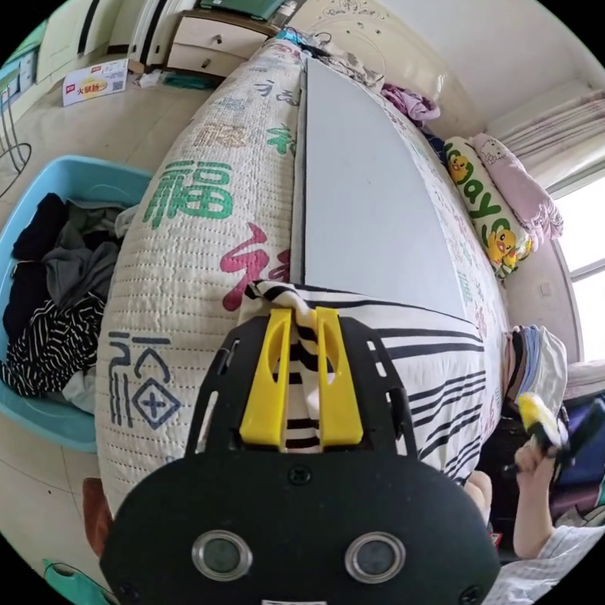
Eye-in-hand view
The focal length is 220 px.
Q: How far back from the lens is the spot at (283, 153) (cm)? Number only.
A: 30.5
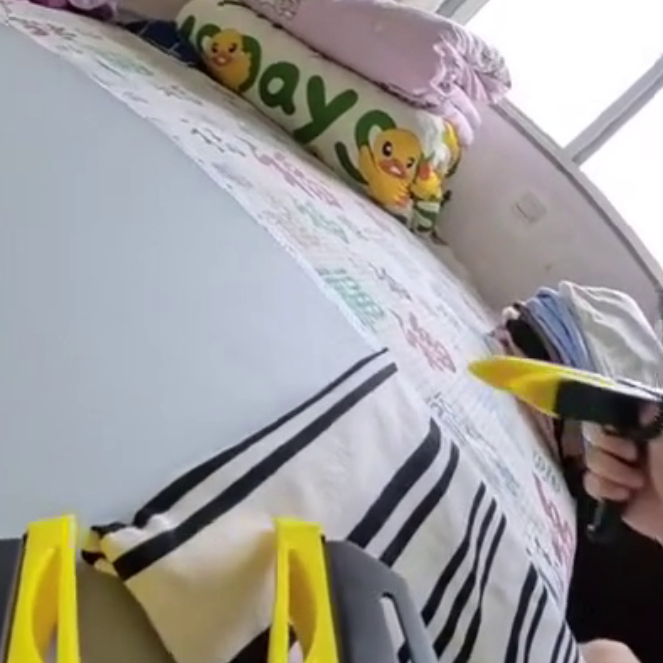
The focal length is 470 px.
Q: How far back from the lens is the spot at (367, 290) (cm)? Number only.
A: 74.6
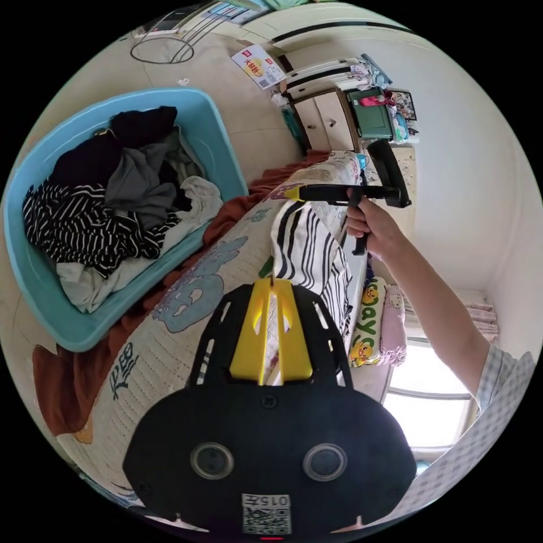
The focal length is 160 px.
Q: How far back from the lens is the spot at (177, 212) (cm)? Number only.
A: 38.9
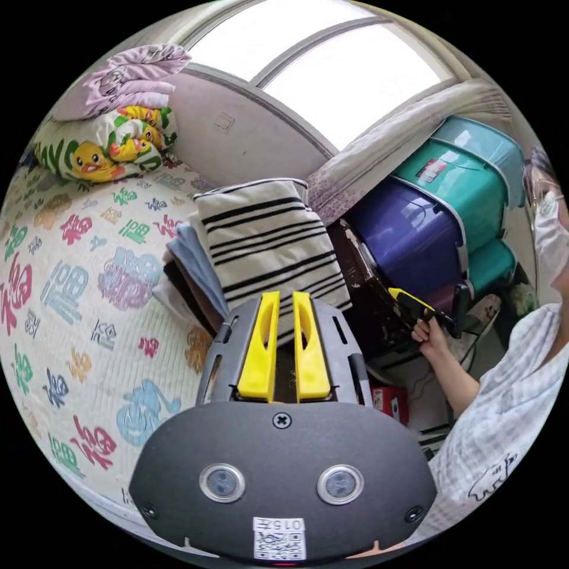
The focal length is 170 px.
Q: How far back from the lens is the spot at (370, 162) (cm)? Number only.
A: 55.8
